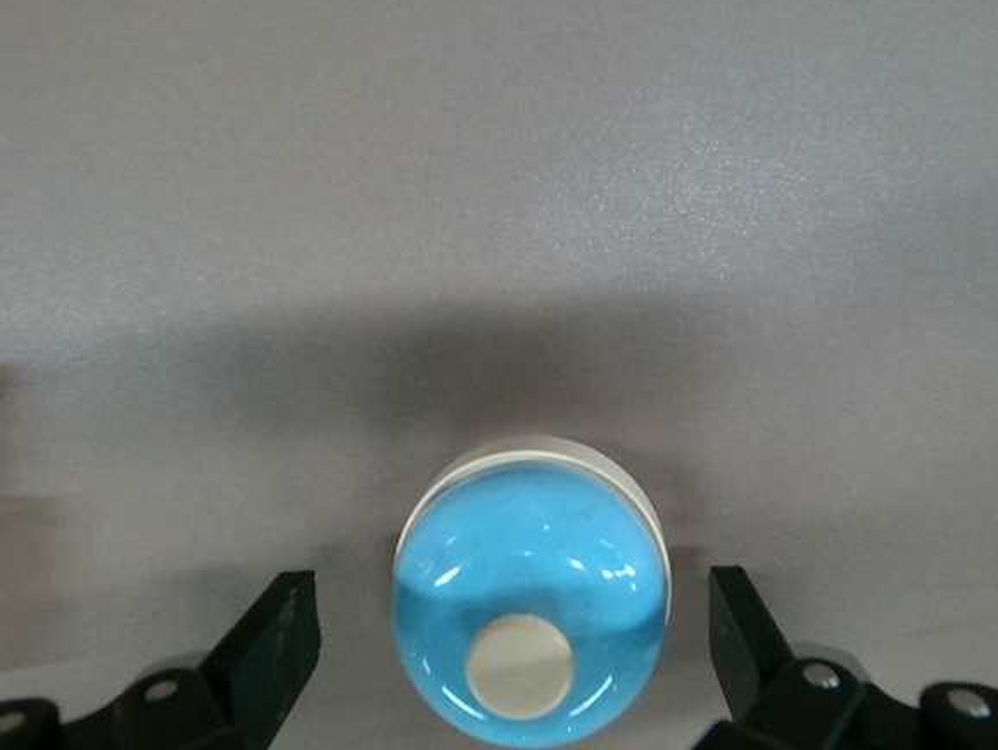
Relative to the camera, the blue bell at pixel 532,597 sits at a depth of 12.5 centimetres.
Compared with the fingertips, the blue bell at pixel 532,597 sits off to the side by 0.6 centimetres right.
